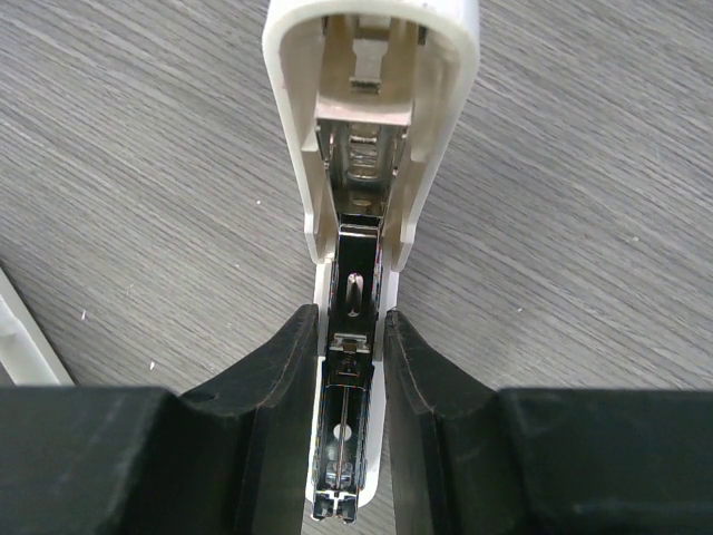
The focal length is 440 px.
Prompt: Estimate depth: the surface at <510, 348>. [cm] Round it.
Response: 16

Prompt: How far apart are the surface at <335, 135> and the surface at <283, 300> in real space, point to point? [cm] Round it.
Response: 10

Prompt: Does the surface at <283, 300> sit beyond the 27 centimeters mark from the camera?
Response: no

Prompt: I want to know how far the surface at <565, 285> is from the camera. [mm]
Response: 160

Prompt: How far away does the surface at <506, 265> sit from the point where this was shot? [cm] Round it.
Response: 16

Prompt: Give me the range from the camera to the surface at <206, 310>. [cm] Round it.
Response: 17

